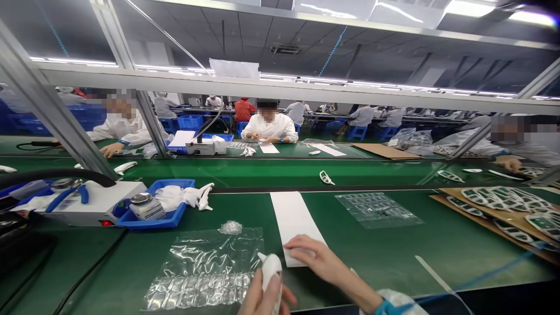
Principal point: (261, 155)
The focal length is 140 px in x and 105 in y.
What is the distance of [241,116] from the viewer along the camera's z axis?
3.26 metres

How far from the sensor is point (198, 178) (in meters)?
0.98

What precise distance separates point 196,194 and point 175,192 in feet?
0.30

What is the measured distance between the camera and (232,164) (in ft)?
3.19

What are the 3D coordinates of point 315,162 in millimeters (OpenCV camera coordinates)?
(432, 76, 1087)

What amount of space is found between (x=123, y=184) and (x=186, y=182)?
173 millimetres

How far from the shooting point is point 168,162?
2.747 ft

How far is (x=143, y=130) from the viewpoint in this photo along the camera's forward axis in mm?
988

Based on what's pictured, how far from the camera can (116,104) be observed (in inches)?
37.64

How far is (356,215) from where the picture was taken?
1.558 feet

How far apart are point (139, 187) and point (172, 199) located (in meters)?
0.11

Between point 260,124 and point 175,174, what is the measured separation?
840mm

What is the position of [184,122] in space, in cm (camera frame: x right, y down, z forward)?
(-172.4, -97.4, 306.6)

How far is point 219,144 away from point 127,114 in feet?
2.53

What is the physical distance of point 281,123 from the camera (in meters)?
1.16

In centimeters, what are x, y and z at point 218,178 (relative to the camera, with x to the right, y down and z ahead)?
(-31.8, 22.8, 100.5)

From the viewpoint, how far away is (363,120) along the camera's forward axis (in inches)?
151.85
